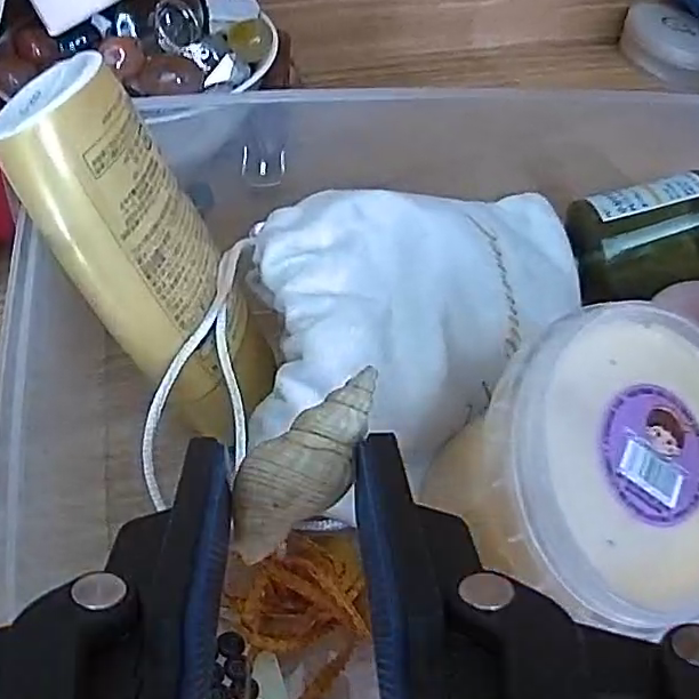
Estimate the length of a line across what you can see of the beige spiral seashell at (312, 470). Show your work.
Physical size ≈ 1.5 cm
Opposite edges: (282, 432), (337, 502)
Size in pixels = √((337 − 282)² + (502 − 432)²) = 89 px
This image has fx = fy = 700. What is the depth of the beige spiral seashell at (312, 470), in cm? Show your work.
Depth = focal length × physical size / size in pixels = 700 × 1.5 / 89 = 11.8 cm
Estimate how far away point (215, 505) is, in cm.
10.0
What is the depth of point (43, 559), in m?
0.109
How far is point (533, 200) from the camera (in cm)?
21.9
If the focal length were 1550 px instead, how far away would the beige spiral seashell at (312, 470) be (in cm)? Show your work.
Depth = focal length × physical size / size in pixels = 1550 × 1.5 / 89 = 26.1 cm
